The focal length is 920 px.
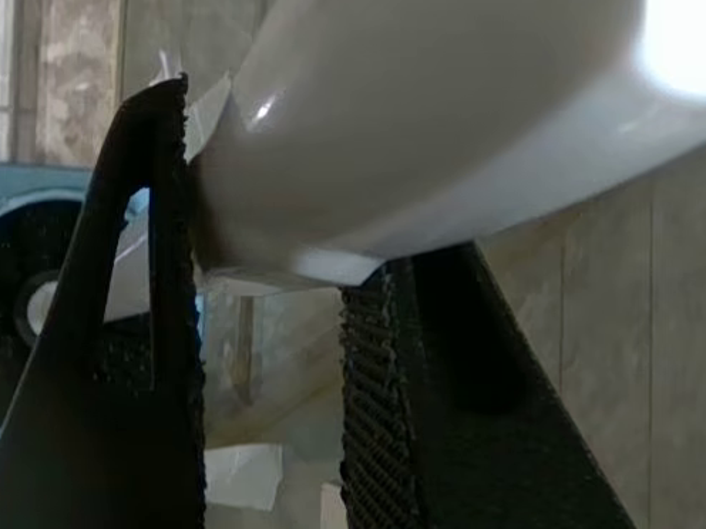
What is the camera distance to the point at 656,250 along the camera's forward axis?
0.664 m

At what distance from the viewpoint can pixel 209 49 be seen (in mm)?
454

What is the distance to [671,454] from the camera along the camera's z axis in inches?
26.64

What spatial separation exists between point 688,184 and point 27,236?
1.694 ft

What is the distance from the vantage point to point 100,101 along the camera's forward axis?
41.5 centimetres

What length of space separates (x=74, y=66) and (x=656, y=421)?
45.6 centimetres

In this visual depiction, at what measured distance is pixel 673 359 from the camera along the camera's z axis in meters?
0.674

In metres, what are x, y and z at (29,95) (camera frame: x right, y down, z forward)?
(-0.153, -0.079, 0.413)

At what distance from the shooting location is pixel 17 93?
423 mm

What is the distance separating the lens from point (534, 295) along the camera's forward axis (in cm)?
60.6

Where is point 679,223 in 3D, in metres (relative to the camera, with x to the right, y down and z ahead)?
(0.217, -0.030, 0.677)

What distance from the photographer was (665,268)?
0.669 metres

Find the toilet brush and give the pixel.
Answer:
[544,13]
